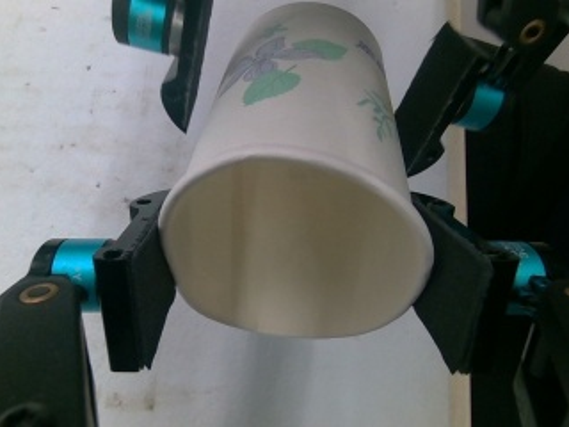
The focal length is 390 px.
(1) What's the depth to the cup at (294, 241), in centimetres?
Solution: Somewhere near 8.1 cm.
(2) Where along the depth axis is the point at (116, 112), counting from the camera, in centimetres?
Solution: It's 20.4 cm away.
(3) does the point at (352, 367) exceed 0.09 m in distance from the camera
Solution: yes
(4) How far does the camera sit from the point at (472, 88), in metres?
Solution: The depth is 0.110 m.
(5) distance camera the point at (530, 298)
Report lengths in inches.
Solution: It's roughly 3.2 in from the lens.
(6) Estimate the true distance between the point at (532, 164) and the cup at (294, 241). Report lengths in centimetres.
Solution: The distance is about 32.4 cm.
